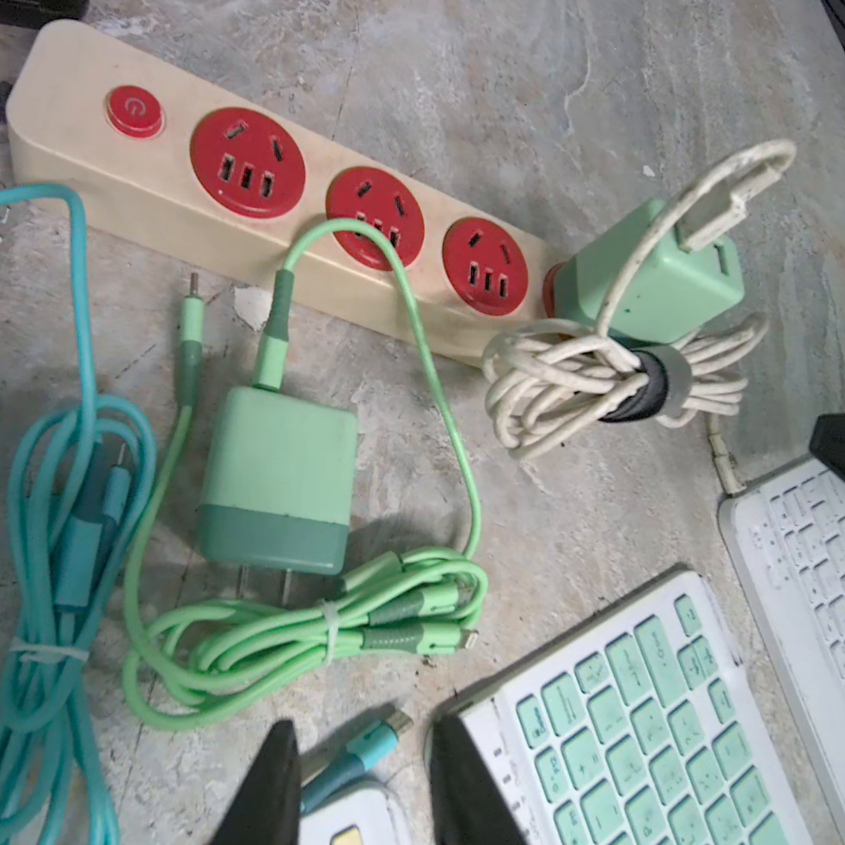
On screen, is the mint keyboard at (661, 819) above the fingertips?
No.
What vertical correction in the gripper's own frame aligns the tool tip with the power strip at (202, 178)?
Go 6.7 cm up.
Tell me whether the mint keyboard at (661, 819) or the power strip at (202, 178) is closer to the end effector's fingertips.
It's the power strip that's closer.
